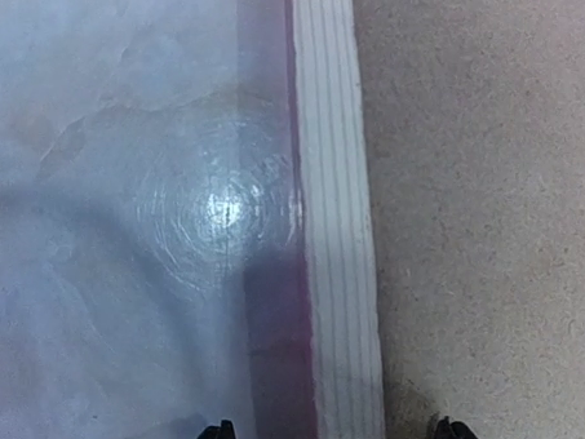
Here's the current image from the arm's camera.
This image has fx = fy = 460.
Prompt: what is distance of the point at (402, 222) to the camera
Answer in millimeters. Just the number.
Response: 112

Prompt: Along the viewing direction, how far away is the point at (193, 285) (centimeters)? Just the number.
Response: 10.8

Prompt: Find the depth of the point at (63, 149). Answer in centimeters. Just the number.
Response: 11.0

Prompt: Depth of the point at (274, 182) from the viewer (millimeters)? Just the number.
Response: 111

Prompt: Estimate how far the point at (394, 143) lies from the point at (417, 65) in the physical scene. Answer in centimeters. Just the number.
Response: 2.5

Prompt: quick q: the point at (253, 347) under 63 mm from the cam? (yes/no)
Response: No.

